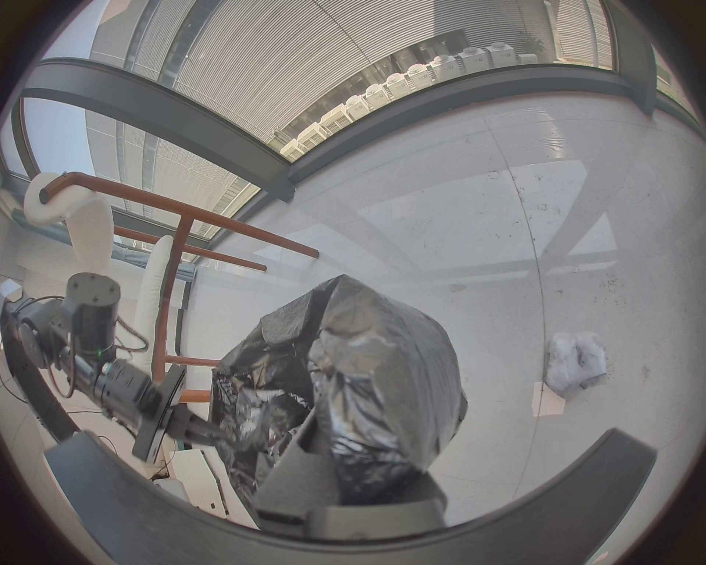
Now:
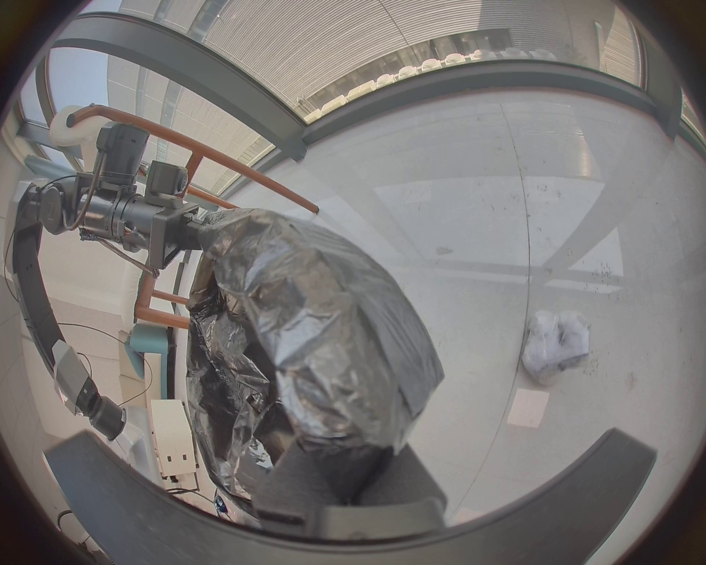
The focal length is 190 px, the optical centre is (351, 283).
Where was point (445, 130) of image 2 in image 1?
[436, 155]
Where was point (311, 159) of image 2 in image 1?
[301, 199]
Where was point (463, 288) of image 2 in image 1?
[484, 322]
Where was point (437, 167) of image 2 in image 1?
[436, 198]
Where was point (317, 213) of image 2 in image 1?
[317, 257]
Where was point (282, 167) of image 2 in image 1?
[272, 208]
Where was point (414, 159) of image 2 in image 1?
[410, 191]
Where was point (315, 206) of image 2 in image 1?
[314, 251]
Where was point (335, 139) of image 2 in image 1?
[322, 175]
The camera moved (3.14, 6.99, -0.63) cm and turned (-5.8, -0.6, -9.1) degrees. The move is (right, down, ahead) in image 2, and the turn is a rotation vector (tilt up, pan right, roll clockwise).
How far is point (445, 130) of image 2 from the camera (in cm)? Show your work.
Match in image 1: (436, 155)
Lens distortion: too large to triangulate
Depth ≈ 38.5 cm
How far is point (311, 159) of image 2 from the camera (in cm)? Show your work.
Match in image 1: (301, 199)
Lens distortion: too large to triangulate
Depth ≈ 71.4 cm
